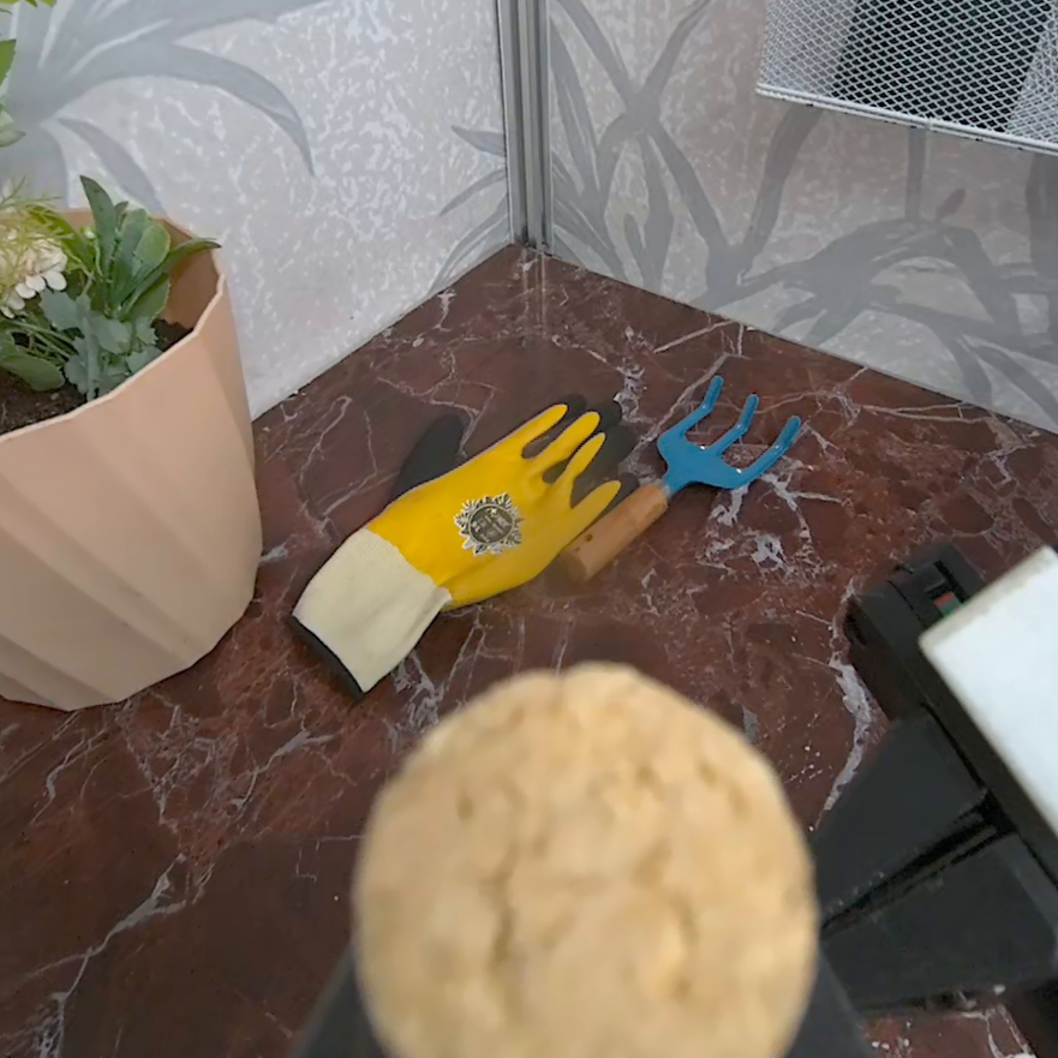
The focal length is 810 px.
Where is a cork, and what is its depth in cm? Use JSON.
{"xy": [589, 896], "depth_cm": 6.4}
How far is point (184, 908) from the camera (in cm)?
35.3
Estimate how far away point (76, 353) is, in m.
0.38
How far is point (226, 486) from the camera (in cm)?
41.3
